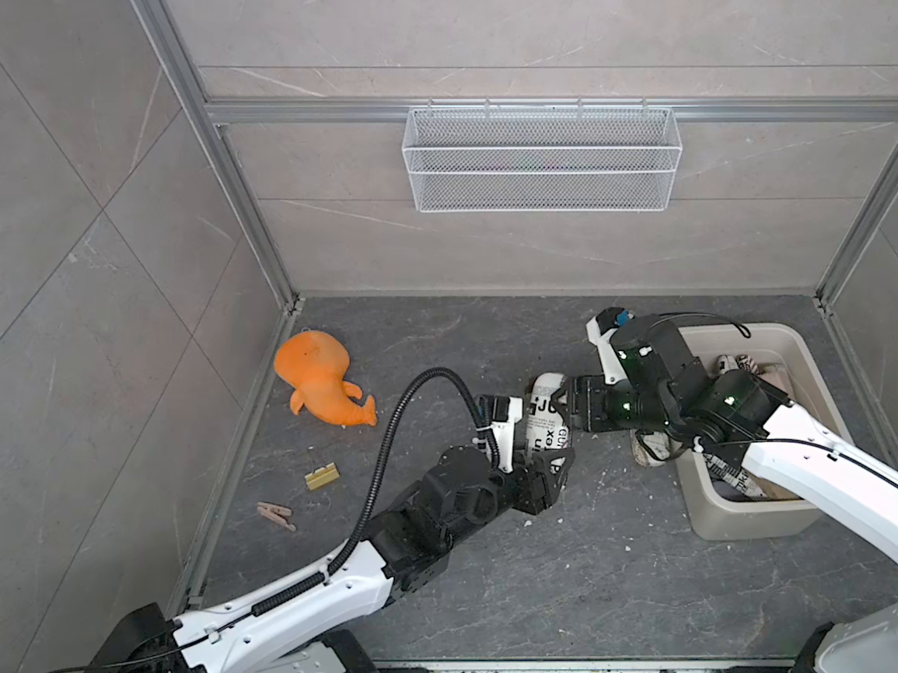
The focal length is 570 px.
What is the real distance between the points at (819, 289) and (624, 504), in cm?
71.0
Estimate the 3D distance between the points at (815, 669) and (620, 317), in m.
0.456
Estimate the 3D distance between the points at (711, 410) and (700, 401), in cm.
2.3
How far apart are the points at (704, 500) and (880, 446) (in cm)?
47.8
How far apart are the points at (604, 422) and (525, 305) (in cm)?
59.8
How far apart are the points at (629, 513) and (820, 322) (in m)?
0.628
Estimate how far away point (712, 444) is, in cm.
51.6
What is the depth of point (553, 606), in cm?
83.0
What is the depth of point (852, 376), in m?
1.136
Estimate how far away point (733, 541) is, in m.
0.892
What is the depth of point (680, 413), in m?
0.552
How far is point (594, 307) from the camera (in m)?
1.211
